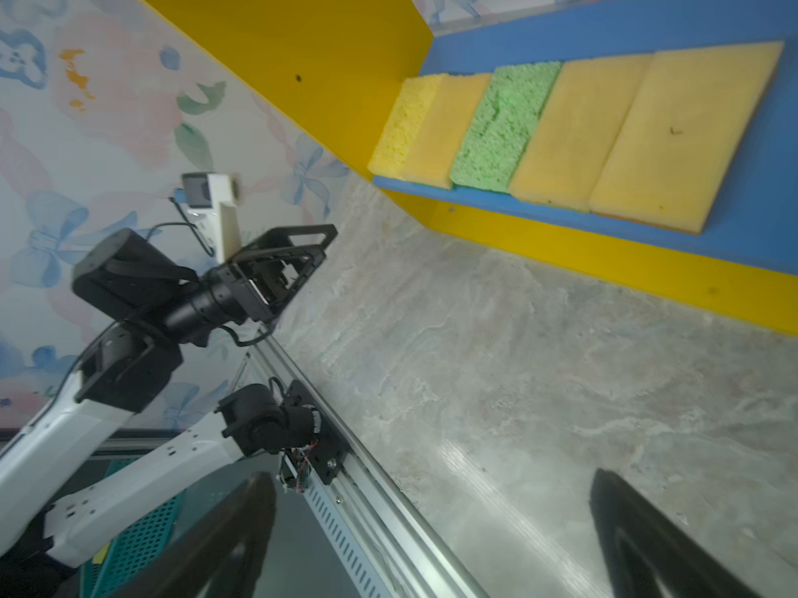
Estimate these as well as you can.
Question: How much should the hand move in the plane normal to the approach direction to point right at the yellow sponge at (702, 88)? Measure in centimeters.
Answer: 18.0 centimeters right / 10.4 centimeters up

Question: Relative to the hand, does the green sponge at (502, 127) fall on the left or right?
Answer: right

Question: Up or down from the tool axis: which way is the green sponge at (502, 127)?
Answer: up

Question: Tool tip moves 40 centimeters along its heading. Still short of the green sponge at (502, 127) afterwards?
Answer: no

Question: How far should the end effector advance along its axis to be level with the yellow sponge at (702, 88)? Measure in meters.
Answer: ~0.191 meters

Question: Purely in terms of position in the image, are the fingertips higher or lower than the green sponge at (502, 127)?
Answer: lower

